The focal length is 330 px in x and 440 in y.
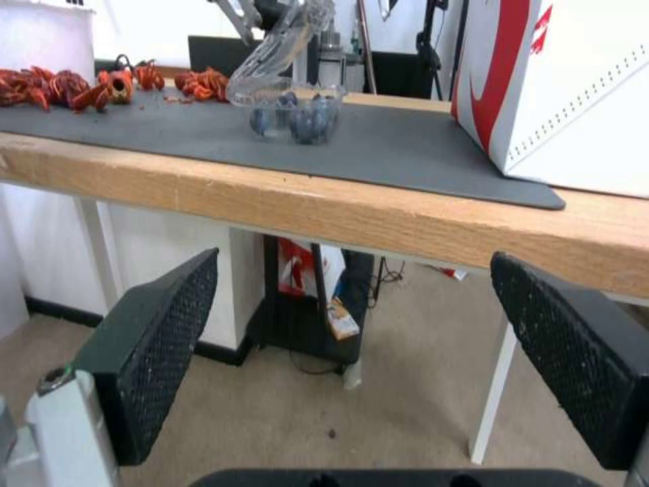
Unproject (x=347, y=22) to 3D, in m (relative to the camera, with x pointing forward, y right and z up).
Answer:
(2.571, 0.166, 1.299)

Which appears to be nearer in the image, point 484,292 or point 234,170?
point 234,170

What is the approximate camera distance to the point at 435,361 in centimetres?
129.3

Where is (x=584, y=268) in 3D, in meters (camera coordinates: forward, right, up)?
(0.164, 0.130, -0.010)

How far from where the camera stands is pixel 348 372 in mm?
1176

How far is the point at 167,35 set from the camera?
877mm

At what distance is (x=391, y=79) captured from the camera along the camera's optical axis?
2707mm

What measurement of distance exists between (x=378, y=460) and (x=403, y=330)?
20.71 inches

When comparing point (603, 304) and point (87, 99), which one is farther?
point (87, 99)

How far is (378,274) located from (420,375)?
0.572 meters

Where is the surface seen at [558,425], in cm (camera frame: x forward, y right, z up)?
(107.0, 76.2, -44.9)

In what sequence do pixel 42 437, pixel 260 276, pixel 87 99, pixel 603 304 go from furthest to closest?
pixel 260 276 > pixel 87 99 > pixel 603 304 > pixel 42 437

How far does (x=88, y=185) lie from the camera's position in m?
0.251

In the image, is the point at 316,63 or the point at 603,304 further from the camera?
the point at 316,63

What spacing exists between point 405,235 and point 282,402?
3.336 ft

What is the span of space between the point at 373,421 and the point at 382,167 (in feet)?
3.128

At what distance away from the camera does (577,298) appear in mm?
88

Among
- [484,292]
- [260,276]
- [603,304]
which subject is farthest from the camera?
[484,292]

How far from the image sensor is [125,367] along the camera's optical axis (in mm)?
71

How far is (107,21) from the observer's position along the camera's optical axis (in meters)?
0.932

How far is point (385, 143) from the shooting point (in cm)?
32.4

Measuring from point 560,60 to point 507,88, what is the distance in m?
0.039

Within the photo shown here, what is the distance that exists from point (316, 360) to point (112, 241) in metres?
0.801
